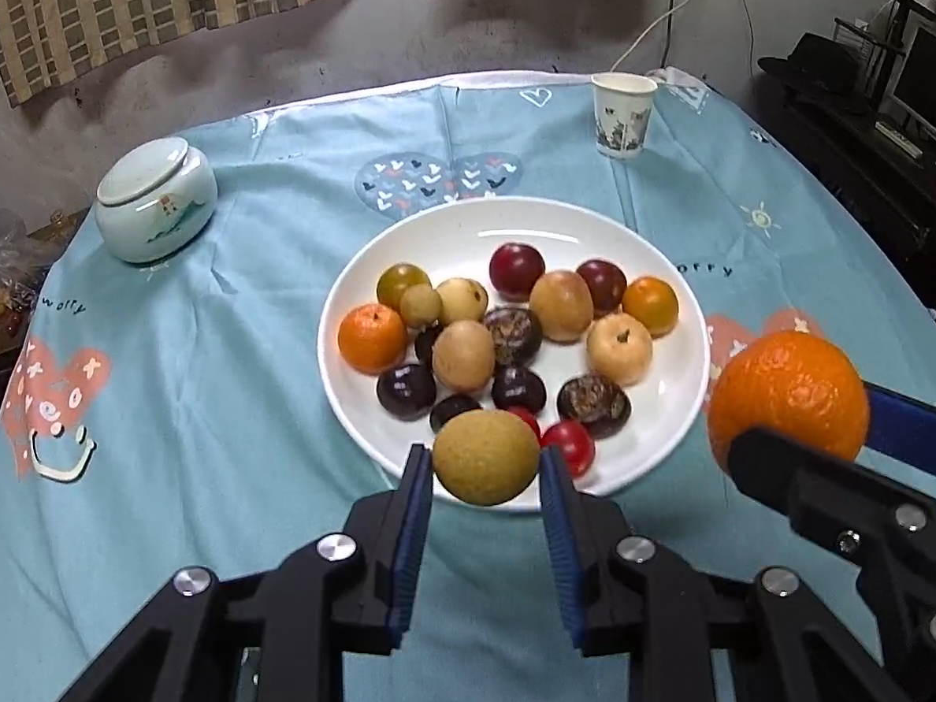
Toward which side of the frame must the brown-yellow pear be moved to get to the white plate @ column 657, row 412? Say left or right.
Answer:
right
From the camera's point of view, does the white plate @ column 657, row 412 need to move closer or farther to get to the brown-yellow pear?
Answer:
closer
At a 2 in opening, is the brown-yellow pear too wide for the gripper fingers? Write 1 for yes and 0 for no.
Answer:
0
